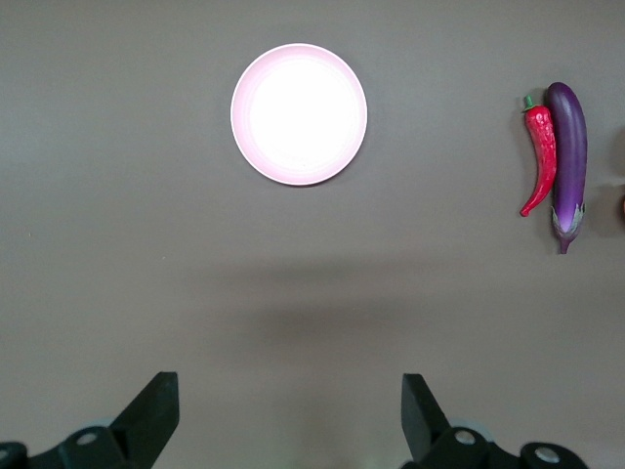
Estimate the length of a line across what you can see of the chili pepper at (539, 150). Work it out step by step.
Real span ~ 13.9 cm
Edge pixels: (538, 204), (541, 106)
Span in pixels = sqrt((541 - 538)**2 + (204 - 106)**2) = 98 px
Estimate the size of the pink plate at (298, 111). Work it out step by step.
Real span ~ 19.7 cm
Edge pixels: (298, 44), (298, 185)
Span in pixels = 185 - 44 = 141 px
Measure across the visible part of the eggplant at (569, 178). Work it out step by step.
Real span ~ 22.3 cm
Edge pixels: (564, 83), (573, 240)
Span in pixels = sqrt((573 - 564)**2 + (240 - 83)**2) = 157 px
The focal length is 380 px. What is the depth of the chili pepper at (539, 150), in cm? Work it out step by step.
Depth = focal length * real span / span in pixels = 380 * 13.9 / 98 = 53.9 cm
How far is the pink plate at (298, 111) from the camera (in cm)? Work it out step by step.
Depth = focal length * real span / span in pixels = 380 * 19.7 / 141 = 53.1 cm
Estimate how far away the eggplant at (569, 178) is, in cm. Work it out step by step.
Depth = focal length * real span / span in pixels = 380 * 22.3 / 157 = 54.0 cm
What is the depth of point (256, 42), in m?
0.548
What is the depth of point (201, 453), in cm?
65.1
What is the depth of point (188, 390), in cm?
63.3
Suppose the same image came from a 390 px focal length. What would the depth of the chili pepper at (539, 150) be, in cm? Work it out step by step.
Depth = focal length * real span / span in pixels = 390 * 13.9 / 98 = 55.3 cm
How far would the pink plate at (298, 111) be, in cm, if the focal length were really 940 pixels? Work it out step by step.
Depth = focal length * real span / span in pixels = 940 * 19.7 / 141 = 131.3 cm
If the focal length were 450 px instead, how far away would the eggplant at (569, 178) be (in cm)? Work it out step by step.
Depth = focal length * real span / span in pixels = 450 * 22.3 / 157 = 63.9 cm
